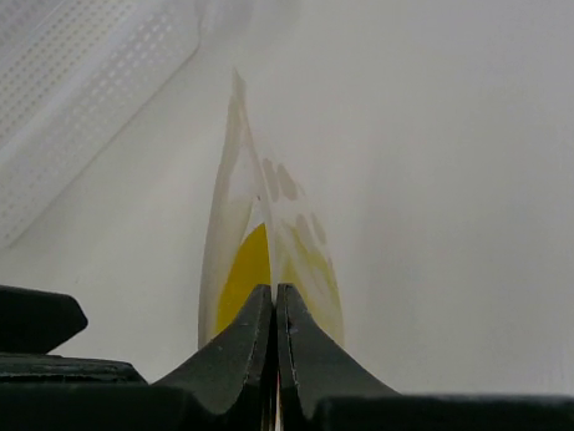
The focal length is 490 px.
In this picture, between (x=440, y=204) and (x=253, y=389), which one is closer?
(x=253, y=389)

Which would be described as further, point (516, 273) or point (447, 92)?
point (447, 92)

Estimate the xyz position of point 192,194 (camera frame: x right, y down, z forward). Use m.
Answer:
(-0.082, -0.017, 0.422)

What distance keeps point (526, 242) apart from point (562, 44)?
0.560 feet

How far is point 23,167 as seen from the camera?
0.378m

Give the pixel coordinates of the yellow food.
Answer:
[244,280]

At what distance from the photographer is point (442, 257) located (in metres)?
0.349

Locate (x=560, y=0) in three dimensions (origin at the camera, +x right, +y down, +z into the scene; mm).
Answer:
(226, -177, 403)

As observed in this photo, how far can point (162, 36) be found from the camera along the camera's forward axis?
1.366ft

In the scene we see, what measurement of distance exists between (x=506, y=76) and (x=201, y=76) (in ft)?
0.886

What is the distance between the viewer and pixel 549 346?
1.018ft

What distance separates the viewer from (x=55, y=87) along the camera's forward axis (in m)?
0.510

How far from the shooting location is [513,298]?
327mm

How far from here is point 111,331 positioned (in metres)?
0.393

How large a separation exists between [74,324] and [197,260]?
228 millimetres

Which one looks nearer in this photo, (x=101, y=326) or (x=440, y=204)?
(x=440, y=204)

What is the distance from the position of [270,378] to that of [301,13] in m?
0.439

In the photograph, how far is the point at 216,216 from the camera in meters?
0.399
